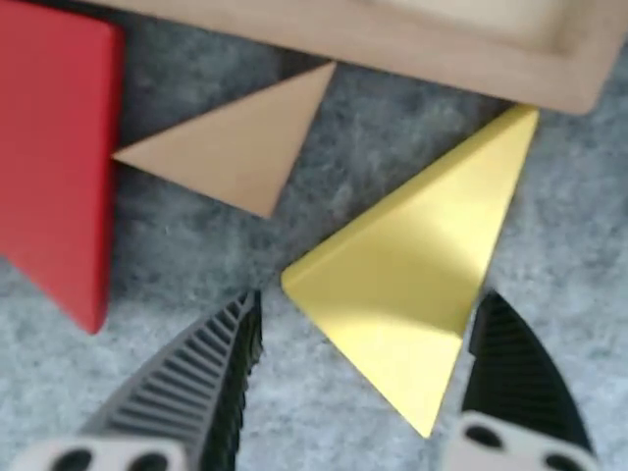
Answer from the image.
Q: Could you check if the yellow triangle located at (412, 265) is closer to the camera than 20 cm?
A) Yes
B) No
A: A)
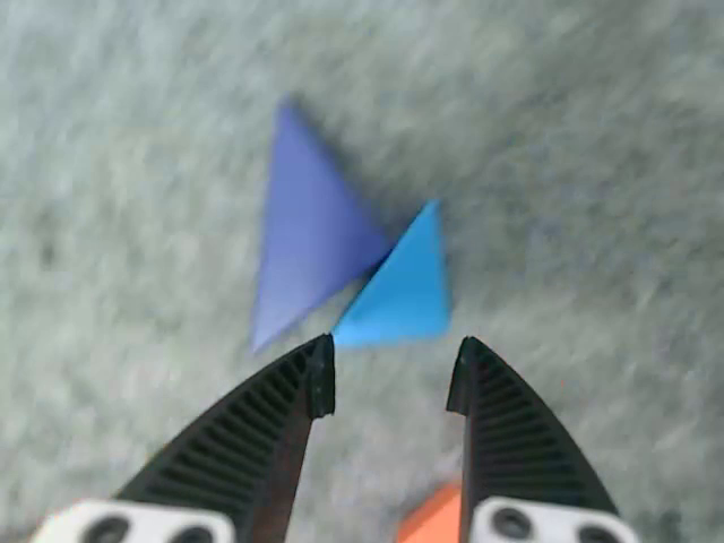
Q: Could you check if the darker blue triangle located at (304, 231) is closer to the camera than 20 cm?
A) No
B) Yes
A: B)
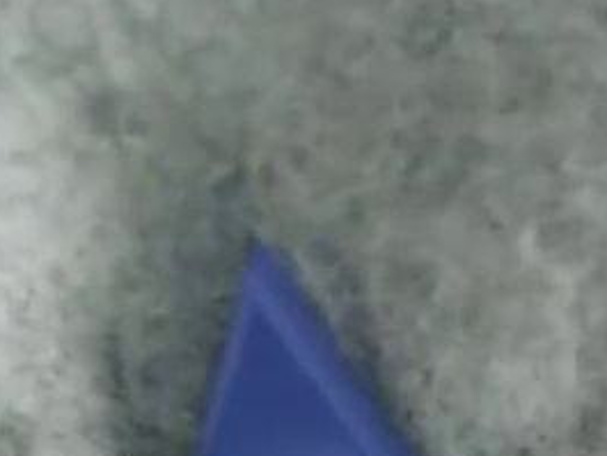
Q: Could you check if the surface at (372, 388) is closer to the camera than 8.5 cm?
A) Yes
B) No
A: B)
